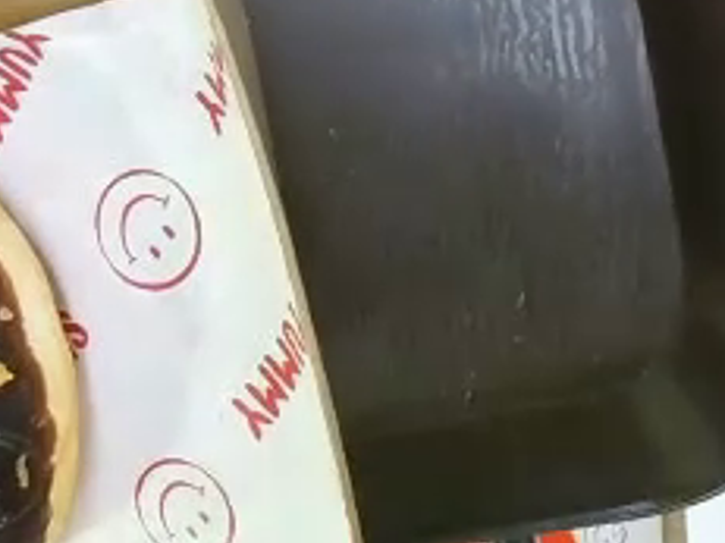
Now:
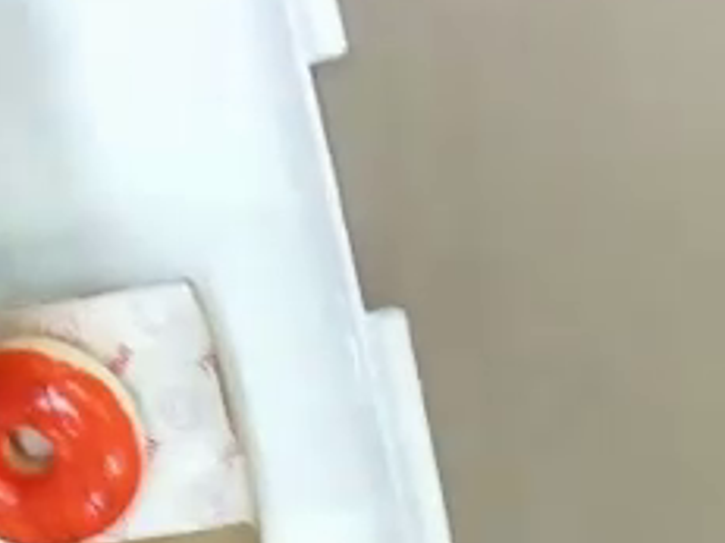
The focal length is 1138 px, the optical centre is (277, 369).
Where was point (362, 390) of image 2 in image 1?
out of view
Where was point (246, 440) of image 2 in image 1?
out of view
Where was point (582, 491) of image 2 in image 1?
out of view
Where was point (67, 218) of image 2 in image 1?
hidden
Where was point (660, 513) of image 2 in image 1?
out of view
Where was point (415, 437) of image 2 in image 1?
out of view
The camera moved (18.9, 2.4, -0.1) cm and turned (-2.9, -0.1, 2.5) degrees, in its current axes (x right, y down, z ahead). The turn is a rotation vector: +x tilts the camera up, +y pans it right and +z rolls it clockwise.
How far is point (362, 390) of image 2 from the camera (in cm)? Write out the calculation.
Match in image 1: out of view, so can't triangulate
Depth: about 45.6 cm
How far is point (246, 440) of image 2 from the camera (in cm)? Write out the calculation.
Match in image 1: out of view, so can't triangulate
Depth: about 47.0 cm
